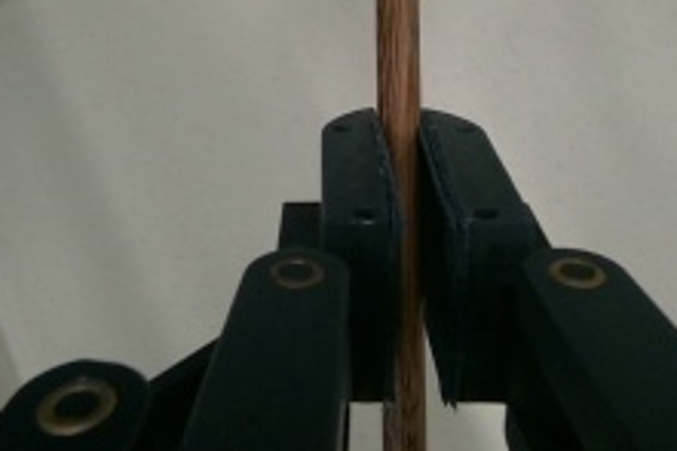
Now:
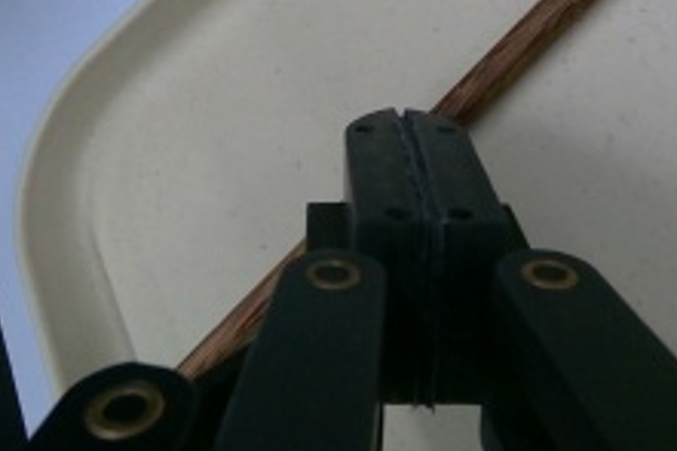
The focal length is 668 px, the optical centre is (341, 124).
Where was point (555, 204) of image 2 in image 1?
[252, 158]
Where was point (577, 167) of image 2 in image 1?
[267, 140]
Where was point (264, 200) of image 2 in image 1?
[70, 124]
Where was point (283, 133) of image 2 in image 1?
[89, 80]
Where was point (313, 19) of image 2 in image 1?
[123, 5]
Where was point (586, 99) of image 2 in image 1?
[281, 102]
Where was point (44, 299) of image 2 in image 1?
out of view
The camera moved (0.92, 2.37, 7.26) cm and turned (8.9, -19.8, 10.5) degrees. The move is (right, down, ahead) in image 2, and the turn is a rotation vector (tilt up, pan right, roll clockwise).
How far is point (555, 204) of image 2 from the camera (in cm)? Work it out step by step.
In image 1: (252, 158)
Lens distortion: small
Corrected for the turn = (252, 158) rotated by (-8.9, 19.8, -10.5) degrees = (503, 260)
Parallax in y = 260 - 204 = 56 px
Pixels from centre = 260 - 124 = 136 px
Depth = (focal length * move down - pixels from centre * move ahead) / parallax = (668 * 2.37 - 136 * 7.26) / 56 = (1583.16 - 987.36) / 56 = 595.8 / 56 = 10.6 cm
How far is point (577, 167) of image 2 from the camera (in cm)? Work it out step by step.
In image 1: (267, 140)
Lens distortion: small
Corrected for the turn = (267, 140) rotated by (-8.9, 19.8, -10.5) degrees = (515, 239)
Parallax in y = 239 - 167 = 72 px
Pixels from centre = 239 - 124 = 115 px
Depth = (focal length * move down - pixels from centre * move ahead) / parallax = (668 * 2.37 - 115 * 7.26) / 72 = (1583.16 - 834.9) / 72 = 748.26 / 72 = 10.4 cm
